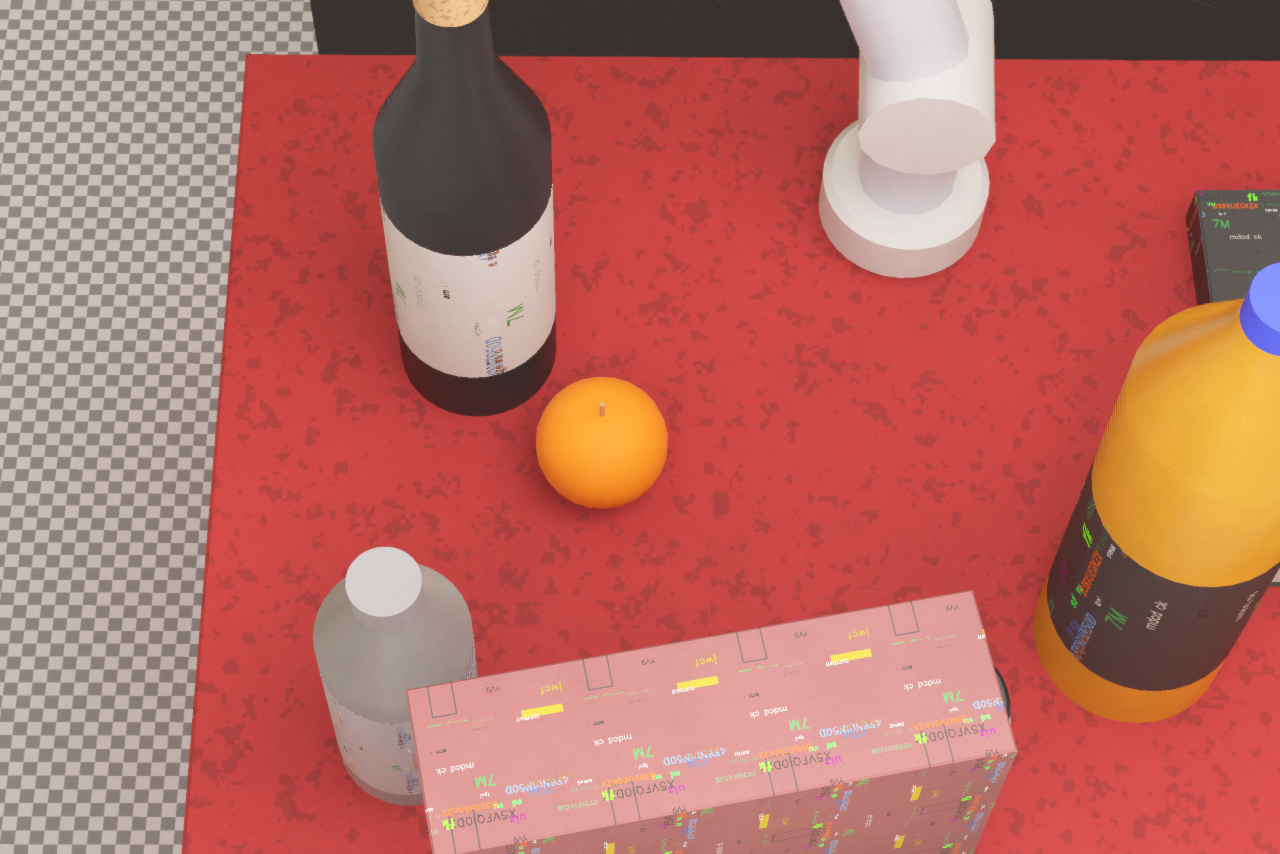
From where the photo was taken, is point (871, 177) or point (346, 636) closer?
point (346, 636)

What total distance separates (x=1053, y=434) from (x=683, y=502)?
7.22 inches

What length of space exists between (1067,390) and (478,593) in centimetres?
30.5

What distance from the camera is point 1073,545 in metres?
1.086

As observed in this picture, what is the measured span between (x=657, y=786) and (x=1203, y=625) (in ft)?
1.059

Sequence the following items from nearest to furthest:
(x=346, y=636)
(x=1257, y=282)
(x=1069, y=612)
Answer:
(x=1257, y=282) < (x=346, y=636) < (x=1069, y=612)

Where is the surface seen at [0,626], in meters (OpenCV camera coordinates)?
(-0.489, 0.153, 1.946)

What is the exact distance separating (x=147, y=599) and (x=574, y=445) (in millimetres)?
877

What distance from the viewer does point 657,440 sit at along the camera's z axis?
117.6cm

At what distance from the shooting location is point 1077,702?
1.165m

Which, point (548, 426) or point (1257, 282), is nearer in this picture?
point (1257, 282)

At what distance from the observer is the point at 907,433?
4.033ft

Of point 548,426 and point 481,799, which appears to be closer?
point 481,799

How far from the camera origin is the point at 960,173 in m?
1.256

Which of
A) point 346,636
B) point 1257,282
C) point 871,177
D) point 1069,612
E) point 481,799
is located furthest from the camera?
point 871,177

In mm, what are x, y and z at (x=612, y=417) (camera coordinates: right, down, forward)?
(-13, -4, 1166)

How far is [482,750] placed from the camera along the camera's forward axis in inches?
33.18

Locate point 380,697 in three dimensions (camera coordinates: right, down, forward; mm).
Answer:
(-105, 109, 1028)

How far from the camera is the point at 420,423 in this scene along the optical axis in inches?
48.31

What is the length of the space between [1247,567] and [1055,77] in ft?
1.295

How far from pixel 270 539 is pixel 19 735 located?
78.7 cm

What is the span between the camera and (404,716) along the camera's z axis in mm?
1041

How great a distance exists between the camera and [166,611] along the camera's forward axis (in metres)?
1.954
